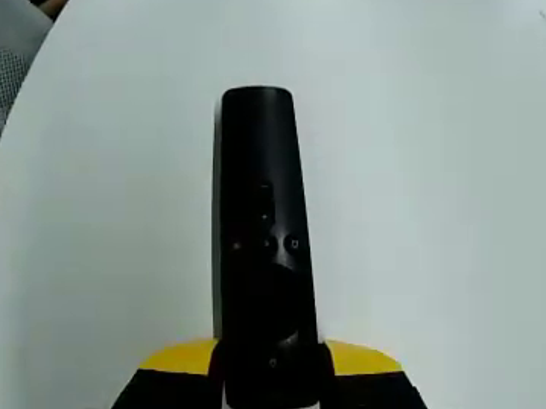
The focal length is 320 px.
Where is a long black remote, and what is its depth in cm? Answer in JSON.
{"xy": [268, 323], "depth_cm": 11.6}
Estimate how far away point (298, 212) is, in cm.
13.7
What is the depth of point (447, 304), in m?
0.132
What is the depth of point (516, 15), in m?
0.239
